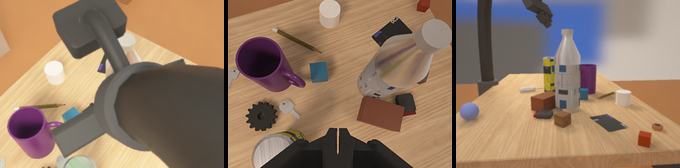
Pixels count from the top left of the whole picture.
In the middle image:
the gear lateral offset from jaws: Left by 153 millimetres.
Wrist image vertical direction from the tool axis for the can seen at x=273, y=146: Down.
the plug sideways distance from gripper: Right by 139 millimetres.
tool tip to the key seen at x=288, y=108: 249 millimetres.
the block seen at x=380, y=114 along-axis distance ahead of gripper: 190 millimetres.
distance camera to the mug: 349 millimetres.
